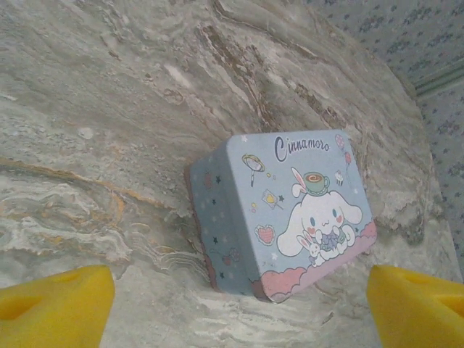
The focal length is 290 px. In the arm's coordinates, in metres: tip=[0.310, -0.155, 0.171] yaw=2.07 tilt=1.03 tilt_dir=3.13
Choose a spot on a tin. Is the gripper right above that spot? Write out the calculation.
Tin: at (290, 218)
Spot straight below the gripper: (104, 283)
Error right in the picture ~ 0.114 m
Error up in the picture ~ 0.051 m
Picture right, in the arm's axes = (cos(yaw), sin(yaw)) = (cos(2.07), sin(2.07)) = (-0.479, 0.878)
Picture up, in the arm's axes = (-sin(yaw), cos(yaw)) = (-0.878, -0.479)
Move = error right * picture right + error up * picture up = 0.114 * (-0.479, 0.878) + 0.051 * (-0.878, -0.479) = (-0.099, 0.076) m
New position = tip + move = (0.310, -0.155) + (-0.099, 0.076) = (0.211, -0.079) m
Length of the move = sqrt((-0.099)**2 + 0.076**2) = 0.125 m
Lined up (within 0.02 m)? 0.125 >= 0.02, so no
